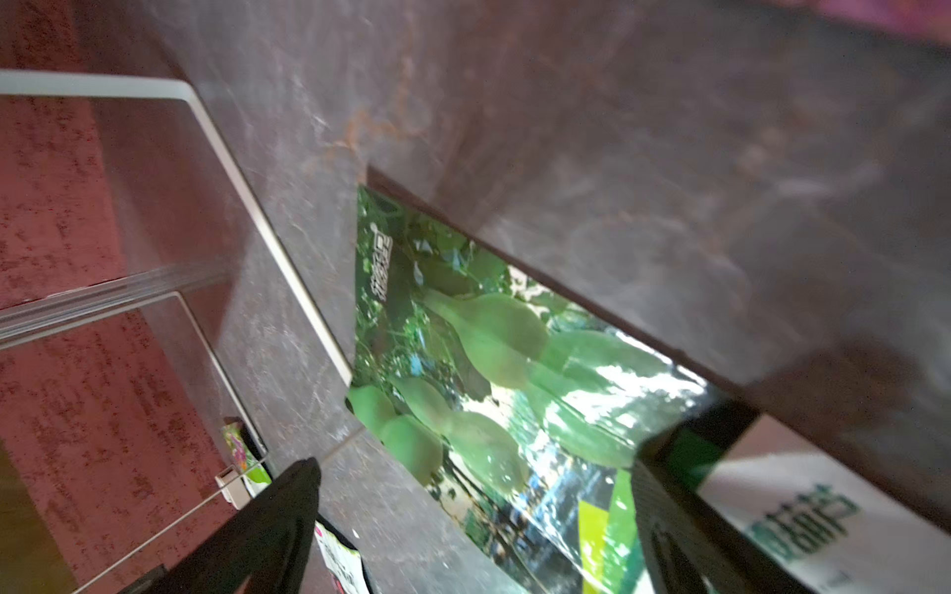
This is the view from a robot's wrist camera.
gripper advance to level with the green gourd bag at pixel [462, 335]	4 cm
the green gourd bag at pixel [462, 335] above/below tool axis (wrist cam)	Up by 2 cm
